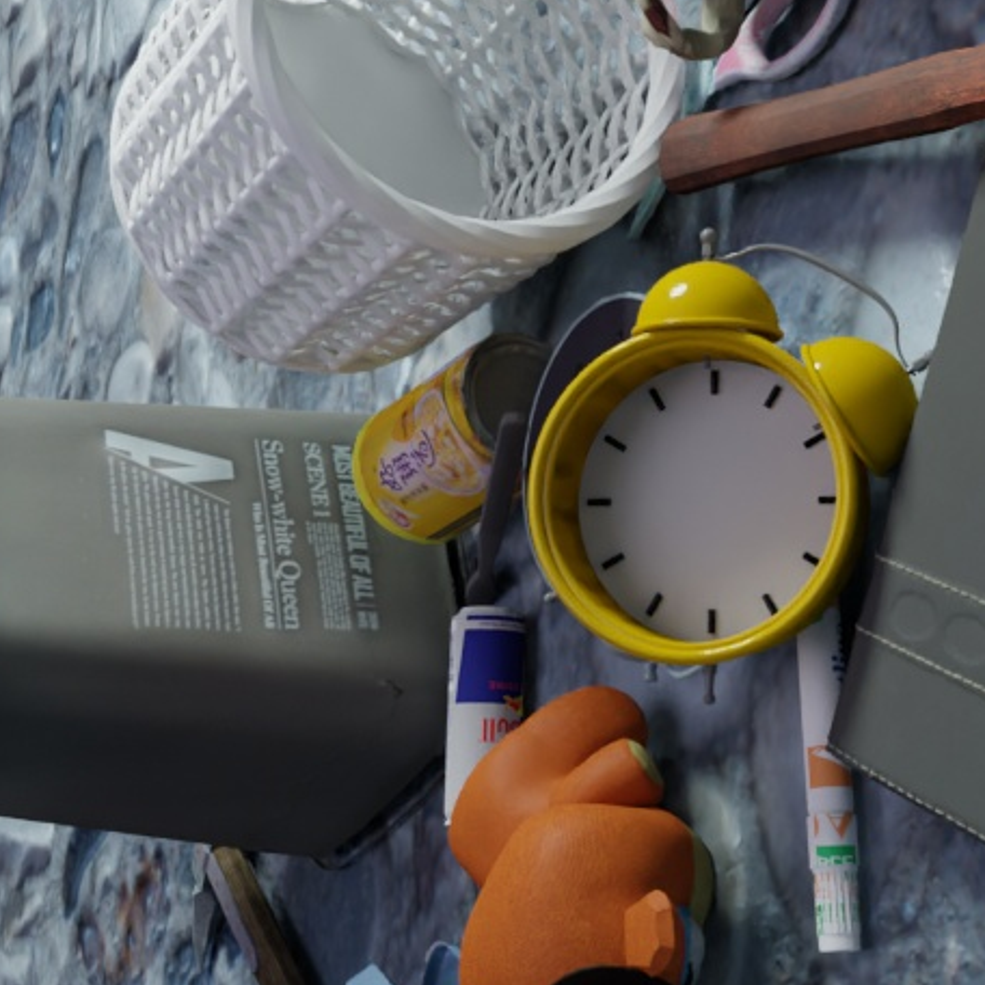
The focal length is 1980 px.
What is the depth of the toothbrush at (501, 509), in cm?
83.6
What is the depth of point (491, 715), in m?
0.844
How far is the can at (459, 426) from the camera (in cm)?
86.7
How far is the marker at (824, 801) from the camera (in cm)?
67.9
